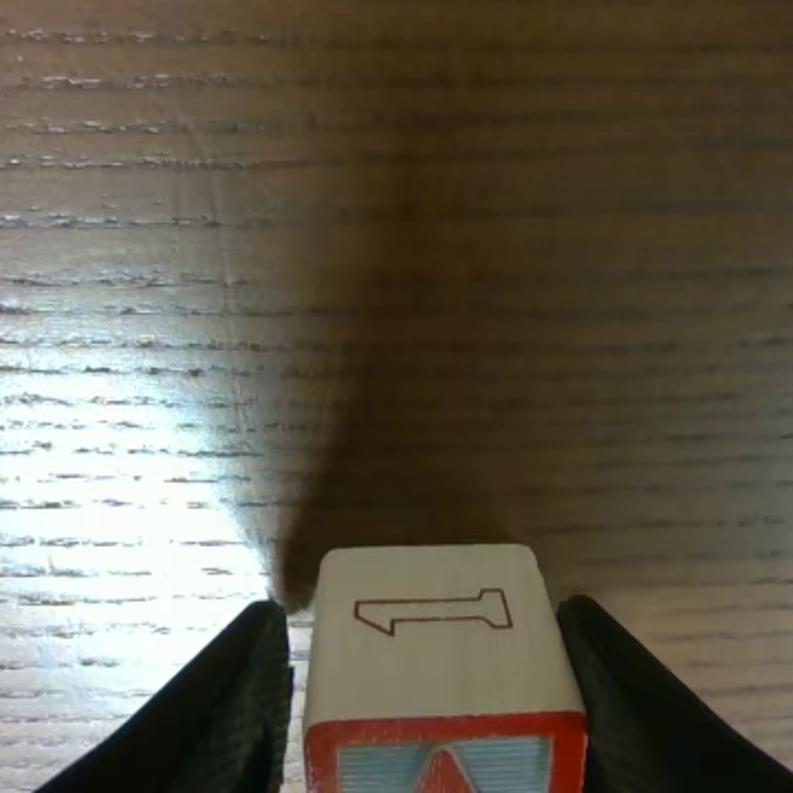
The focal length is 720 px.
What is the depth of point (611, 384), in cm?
9.1
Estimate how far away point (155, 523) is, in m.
0.095
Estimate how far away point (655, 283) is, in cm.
8.6
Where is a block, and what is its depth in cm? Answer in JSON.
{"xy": [446, 712], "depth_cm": 7.2}
